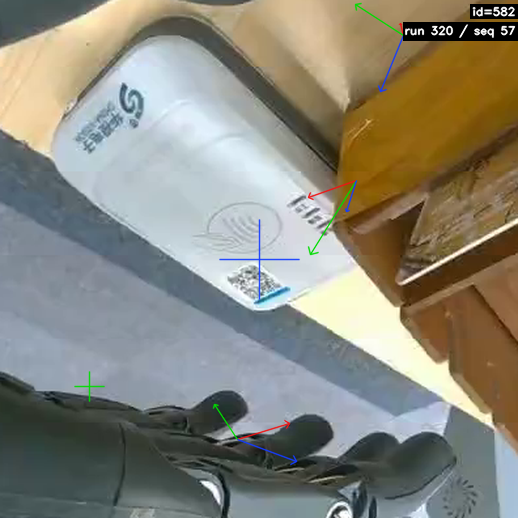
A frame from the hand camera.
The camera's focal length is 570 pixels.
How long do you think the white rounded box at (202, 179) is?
It measures roughly 120 mm.

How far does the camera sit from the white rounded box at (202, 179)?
Looks like 211 mm.

